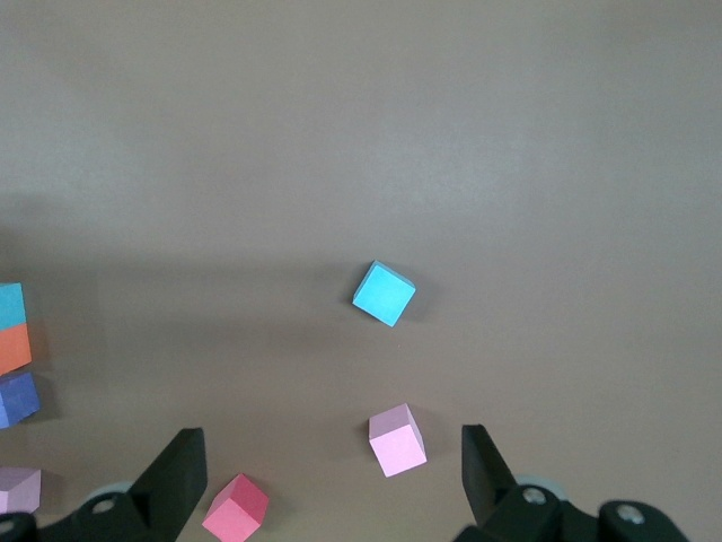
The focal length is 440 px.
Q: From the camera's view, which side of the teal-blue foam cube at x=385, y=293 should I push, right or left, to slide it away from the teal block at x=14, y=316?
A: left
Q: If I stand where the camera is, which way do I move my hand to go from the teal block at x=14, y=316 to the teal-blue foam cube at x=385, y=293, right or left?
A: right
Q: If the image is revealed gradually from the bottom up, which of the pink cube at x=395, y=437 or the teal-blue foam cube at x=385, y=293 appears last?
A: the teal-blue foam cube
